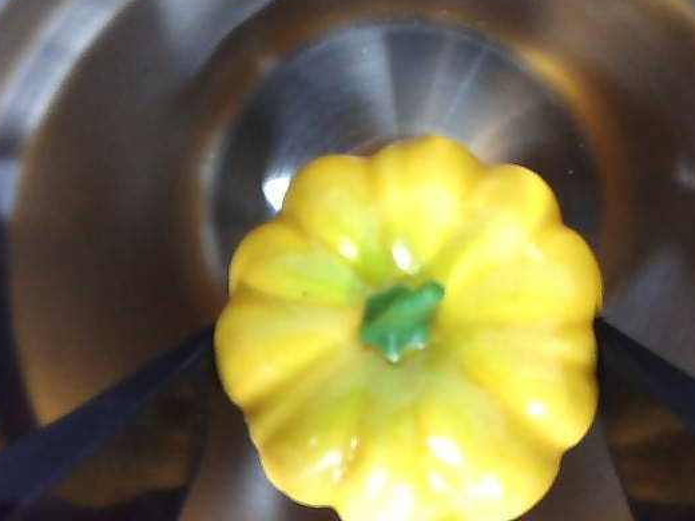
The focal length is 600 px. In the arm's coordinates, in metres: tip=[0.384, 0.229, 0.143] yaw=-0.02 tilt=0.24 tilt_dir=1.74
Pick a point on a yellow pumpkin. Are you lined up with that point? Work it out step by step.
Yellow pumpkin: at (406, 335)
Where the gripper would land: (408, 343)
Offset right in the picture: about 0.001 m
Offset up in the picture: about 0.010 m
Picture right, in the arm's axes = (cos(yaw), sin(yaw)) = (cos(-0.02), sin(-0.02)) = (1.000, -0.020)
Picture up, in the arm's axes = (-sin(yaw), cos(yaw)) = (0.020, 1.000)
Move = offset right * picture right + offset up * picture up = 0.001 * (1.000, -0.020) + 0.010 * (0.020, 1.000) = (0.001, 0.010) m
New position = tip + move = (0.384, 0.229) + (0.001, 0.010) = (0.385, 0.239) m
Distance to move = sqrt(0.001^2 + 0.010^2) = 0.010 m
Lined up (within 0.02 m)? 0.010 < 0.02, so yes
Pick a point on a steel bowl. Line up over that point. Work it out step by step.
Steel bowl: at (127, 146)
Where the gripper would land: (408, 343)
Offset right in the picture: about -0.067 m
Offset up in the picture: about 0.038 m
Picture right, in the arm's axes = (cos(yaw), sin(yaw)) = (cos(-0.02), sin(-0.02)) = (1.000, -0.020)
Picture up, in the arm's axes = (-sin(yaw), cos(yaw)) = (0.020, 1.000)
Move = offset right * picture right + offset up * picture up = -0.067 * (1.000, -0.020) + 0.038 * (0.020, 1.000) = (-0.066, 0.039) m
New position = tip + move = (0.384, 0.229) + (-0.066, 0.039) = (0.318, 0.268) m
Distance to move = sqrt((-0.066)^2 + 0.039^2) = 0.077 m
Lined up before moving (within 0.02 m)? 0.077 >= 0.02, so no
